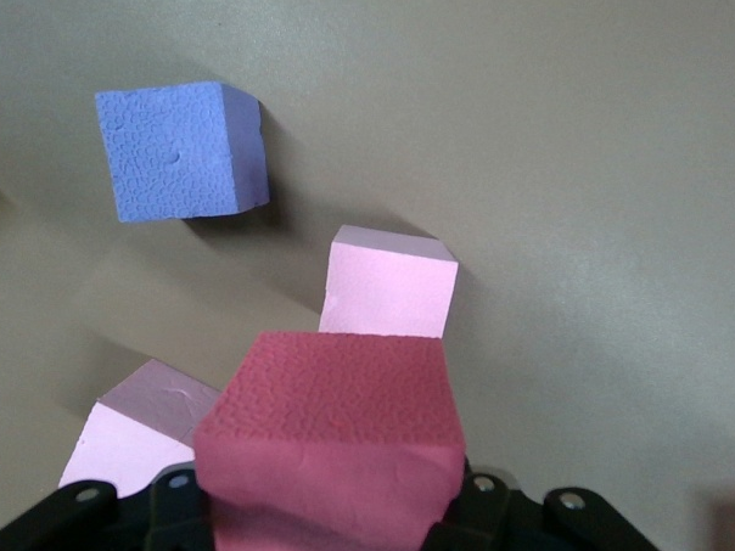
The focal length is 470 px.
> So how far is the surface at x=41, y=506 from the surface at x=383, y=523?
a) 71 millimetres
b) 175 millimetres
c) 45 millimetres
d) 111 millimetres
a) 71 millimetres
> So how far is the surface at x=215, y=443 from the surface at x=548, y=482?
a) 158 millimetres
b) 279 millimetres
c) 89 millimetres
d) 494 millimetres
b) 279 millimetres
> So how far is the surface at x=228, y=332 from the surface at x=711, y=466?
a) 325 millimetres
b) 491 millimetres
a) 325 millimetres
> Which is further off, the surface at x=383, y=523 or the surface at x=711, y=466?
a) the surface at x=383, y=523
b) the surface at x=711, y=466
b) the surface at x=711, y=466
